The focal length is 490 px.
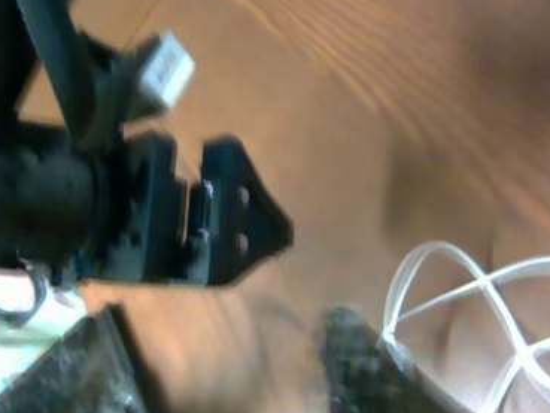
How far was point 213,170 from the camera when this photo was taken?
0.214 metres

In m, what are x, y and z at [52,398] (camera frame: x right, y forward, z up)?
(-0.029, 0.061, -0.025)

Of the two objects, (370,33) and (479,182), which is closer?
(479,182)

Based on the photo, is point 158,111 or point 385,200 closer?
point 158,111

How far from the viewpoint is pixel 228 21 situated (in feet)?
2.042

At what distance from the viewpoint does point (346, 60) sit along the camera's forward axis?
0.498m

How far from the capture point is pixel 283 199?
1.656ft

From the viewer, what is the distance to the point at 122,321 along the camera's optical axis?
60.7cm

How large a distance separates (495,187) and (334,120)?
6.35 inches

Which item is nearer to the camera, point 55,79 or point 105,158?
point 55,79

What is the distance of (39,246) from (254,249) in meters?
0.100

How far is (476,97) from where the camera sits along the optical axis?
0.417 meters

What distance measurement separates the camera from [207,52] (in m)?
0.631

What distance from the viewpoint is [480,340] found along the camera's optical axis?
1.234 feet

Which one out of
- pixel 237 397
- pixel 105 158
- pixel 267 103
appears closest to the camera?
pixel 105 158

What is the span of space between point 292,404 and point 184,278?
0.942 ft

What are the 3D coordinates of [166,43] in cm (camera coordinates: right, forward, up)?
(-5.7, 24.4, 8.5)

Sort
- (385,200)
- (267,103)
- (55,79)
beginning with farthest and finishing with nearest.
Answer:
(267,103) > (385,200) > (55,79)

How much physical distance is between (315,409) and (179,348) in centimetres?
17.7

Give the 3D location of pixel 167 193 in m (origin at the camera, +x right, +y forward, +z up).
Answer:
(-0.046, 0.203, 0.006)

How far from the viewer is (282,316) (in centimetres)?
47.5

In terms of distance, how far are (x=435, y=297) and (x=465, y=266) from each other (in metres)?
0.033

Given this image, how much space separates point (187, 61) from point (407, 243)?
9.98 inches
